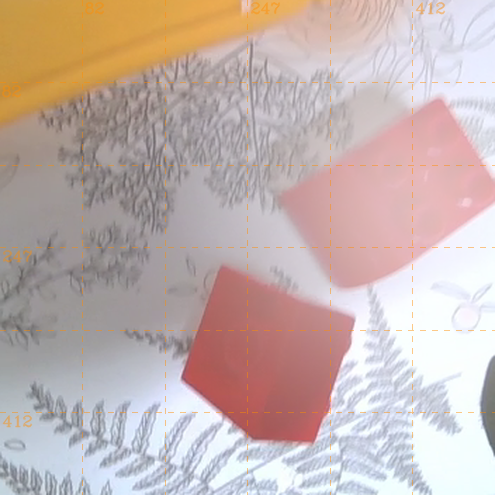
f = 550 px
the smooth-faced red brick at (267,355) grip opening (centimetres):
3.6
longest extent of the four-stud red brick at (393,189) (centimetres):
4.9
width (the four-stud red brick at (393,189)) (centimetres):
3.2
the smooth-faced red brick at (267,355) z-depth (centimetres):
12.2
